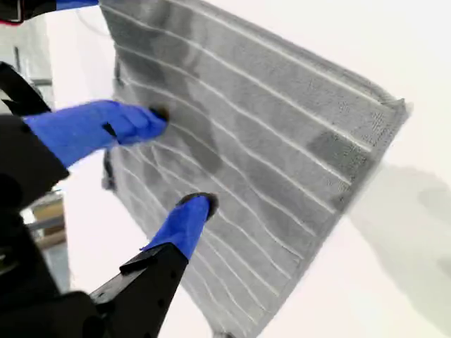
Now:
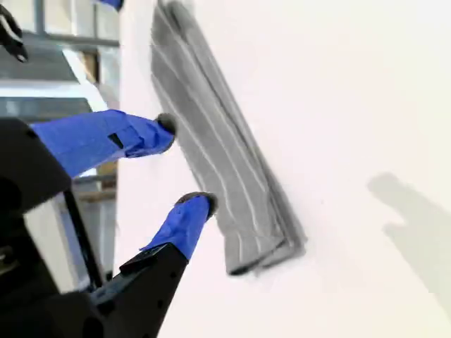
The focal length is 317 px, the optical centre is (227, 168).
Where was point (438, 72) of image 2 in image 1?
[437, 15]
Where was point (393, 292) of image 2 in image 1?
[427, 271]
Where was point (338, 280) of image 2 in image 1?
[357, 274]
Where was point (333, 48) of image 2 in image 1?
[304, 16]
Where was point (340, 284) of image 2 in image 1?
[360, 279]
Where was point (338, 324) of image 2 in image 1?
[366, 324]
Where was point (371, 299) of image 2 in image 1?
[401, 286]
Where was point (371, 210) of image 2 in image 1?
[383, 187]
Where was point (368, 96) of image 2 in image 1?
[357, 59]
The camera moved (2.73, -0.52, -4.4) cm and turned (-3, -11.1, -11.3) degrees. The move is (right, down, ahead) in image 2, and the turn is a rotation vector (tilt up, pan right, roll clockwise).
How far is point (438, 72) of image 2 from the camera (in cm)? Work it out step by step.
In image 1: (437, 15)
Lens distortion: small
Corrected for the turn = (437, 15) rotated by (3, 11.1, 11.3) degrees = (583, 24)
Disparity in x = 583 - 438 = 145 px
Pixels from centre = 583 - 227 = 356 px
Depth = (focal length * move right - pixels from centre * move ahead) / disparity = (317 * 2.73 - 356 * (-4.4)) / 145 = (865.41 - (-1566.4)) / 145 = 2431.81 / 145 = 16.8 cm
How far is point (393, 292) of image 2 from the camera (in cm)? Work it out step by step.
In image 1: (427, 271)
Lens distortion: small
Corrected for the turn = (427, 271) rotated by (3, 11.1, 11.3) degrees = (492, 315)
Disparity in x = 492 - 393 = 99 px
Pixels from centre = 492 - 227 = 265 px
Depth = (focal length * move right - pixels from centre * move ahead) / disparity = (317 * 2.73 - 265 * (-4.4)) / 99 = (865.41 - (-1166)) / 99 = 2031.41 / 99 = 20.5 cm
